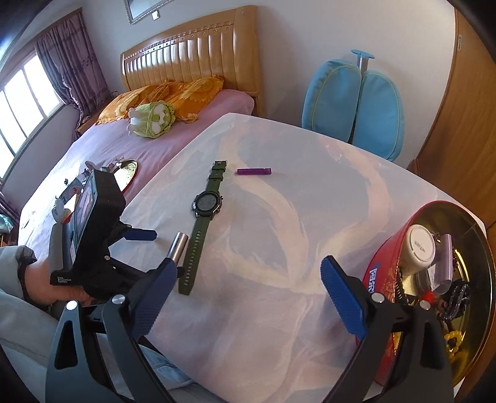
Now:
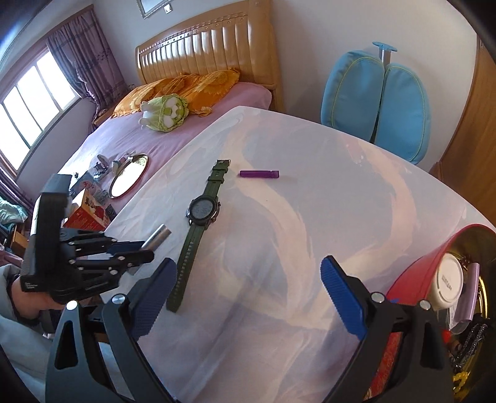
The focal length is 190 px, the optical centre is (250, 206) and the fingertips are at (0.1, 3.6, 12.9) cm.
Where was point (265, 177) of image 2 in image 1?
[260, 174]
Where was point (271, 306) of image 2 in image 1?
[275, 278]
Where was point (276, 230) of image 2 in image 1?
[273, 217]
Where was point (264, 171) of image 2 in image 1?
[258, 169]
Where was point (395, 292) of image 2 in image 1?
[377, 260]
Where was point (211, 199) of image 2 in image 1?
[214, 193]
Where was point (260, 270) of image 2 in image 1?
[263, 249]
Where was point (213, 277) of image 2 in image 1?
[222, 259]
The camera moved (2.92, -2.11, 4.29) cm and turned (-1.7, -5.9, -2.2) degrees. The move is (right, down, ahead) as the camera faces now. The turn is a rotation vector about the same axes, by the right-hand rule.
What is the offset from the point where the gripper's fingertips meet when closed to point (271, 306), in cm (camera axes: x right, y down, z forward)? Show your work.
Match in image 1: (275, 278)
Lens distortion: too large to triangulate
Estimated depth ≈ 18.1 cm
Right of the camera ≈ 2.2 cm
Down from the camera ≈ 10.7 cm
From the fingertips = (right, down, depth) − fingertips = (2.2, 10.7, 18.1) − (0.1, 3.6, 12.9) = (2.1, 7.1, 5.2) cm
If I closed now, would that point be between the fingertips? no
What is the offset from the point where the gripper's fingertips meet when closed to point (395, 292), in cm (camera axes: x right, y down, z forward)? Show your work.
Match in image 1: (377, 260)
Lens distortion: too large to triangulate
Estimated depth ≈ 13.6 cm
Right of the camera ≈ 14.8 cm
Down from the camera ≈ 8.8 cm
From the fingertips = (right, down, depth) − fingertips = (14.8, 8.8, 13.6) − (0.1, 3.6, 12.9) = (14.7, 5.2, 0.7) cm
If I closed now, would that point be between the fingertips? no
